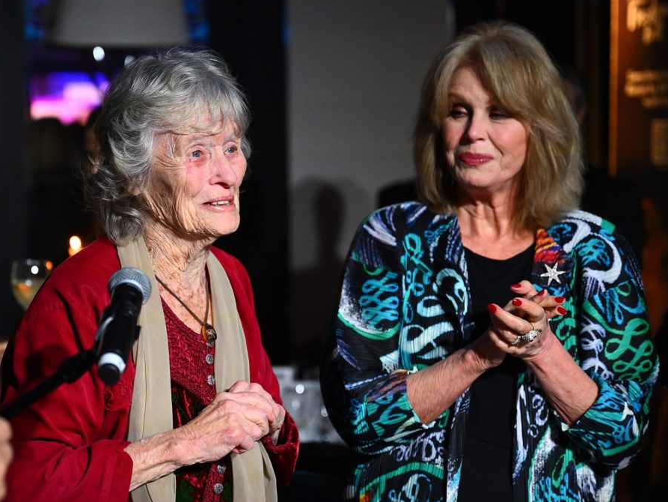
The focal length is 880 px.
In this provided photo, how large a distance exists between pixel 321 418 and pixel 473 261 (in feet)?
4.68

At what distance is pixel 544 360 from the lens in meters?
1.94

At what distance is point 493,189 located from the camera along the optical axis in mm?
2241

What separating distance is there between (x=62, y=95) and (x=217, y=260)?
3327 millimetres

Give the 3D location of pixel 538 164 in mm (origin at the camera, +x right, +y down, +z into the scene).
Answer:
(527, -222, 2251)

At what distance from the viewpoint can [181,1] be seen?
3599 millimetres

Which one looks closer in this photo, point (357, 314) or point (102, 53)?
point (357, 314)

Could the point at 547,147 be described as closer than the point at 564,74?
Yes

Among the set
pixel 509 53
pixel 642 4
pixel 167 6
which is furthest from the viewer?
pixel 642 4

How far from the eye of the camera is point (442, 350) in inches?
82.8

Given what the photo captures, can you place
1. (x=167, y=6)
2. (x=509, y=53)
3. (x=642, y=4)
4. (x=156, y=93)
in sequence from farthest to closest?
(x=642, y=4) → (x=167, y=6) → (x=509, y=53) → (x=156, y=93)

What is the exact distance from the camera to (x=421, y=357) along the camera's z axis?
211 centimetres

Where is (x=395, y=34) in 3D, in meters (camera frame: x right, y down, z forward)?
(0.35, -1.23, 4.99)

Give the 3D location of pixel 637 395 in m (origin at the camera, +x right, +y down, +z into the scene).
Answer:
(0.72, 0.34, 2.07)

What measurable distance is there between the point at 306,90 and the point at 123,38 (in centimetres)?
170

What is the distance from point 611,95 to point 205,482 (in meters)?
3.52

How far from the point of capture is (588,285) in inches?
82.6

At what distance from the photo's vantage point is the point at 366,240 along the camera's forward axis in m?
2.18

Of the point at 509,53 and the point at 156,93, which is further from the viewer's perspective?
the point at 509,53

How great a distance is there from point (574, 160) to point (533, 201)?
201mm

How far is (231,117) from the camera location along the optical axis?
1.90m

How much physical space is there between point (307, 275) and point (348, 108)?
987 millimetres

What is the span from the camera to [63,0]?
3.55 metres
